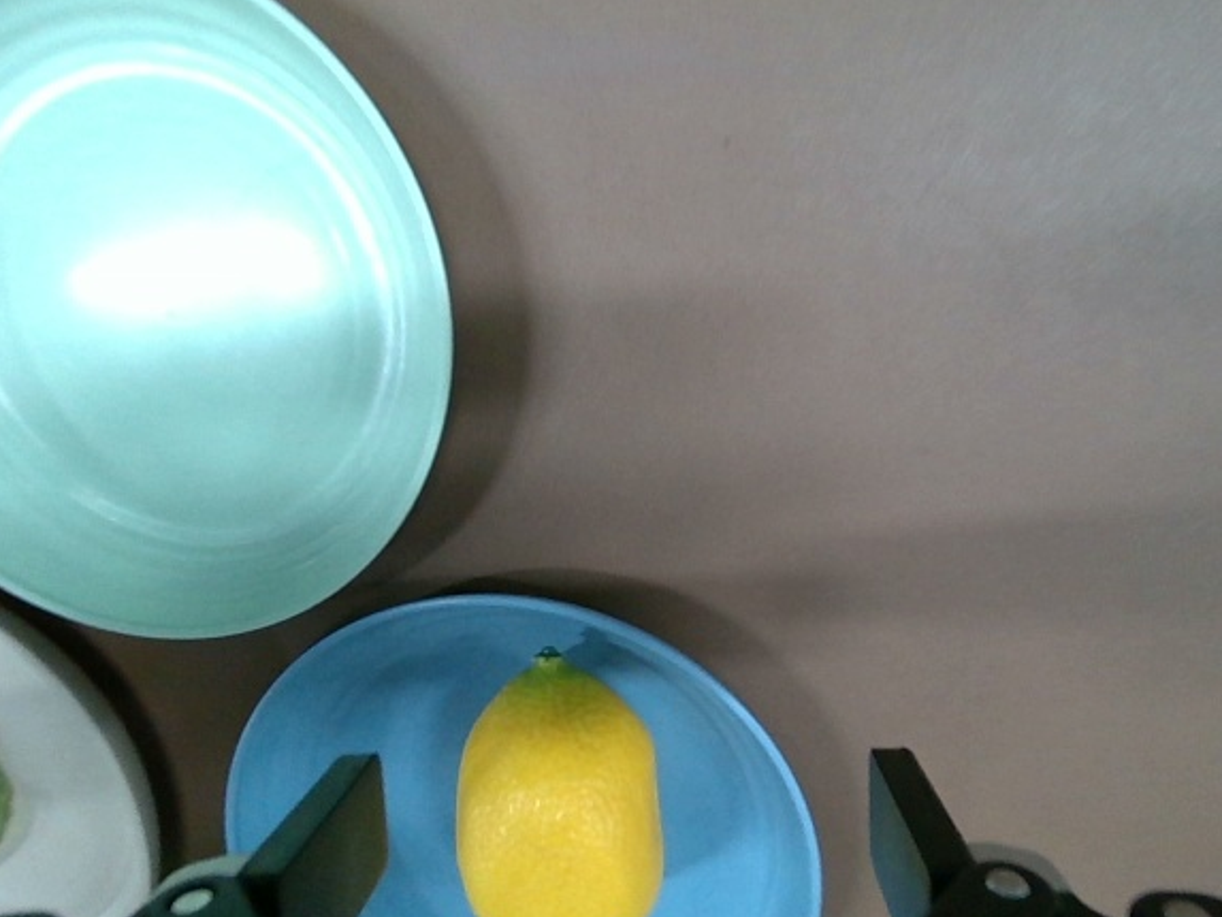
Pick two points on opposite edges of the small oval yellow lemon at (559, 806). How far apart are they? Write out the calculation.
Physical size ≈ 5.5 cm
Endpoints: (457, 806), (660, 806)
Apparent size = 660 - 457 = 203 px
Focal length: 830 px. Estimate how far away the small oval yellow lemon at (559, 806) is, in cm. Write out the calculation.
Depth = focal length * physical size / apparent size = 830 * 5.5 / 203 = 22.5 cm
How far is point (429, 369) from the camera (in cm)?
22.3
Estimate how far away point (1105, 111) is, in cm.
20.8
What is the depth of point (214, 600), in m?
0.25
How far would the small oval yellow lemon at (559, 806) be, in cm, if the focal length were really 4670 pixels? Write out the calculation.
Depth = focal length * physical size / apparent size = 4670 * 5.5 / 203 = 126.5 cm
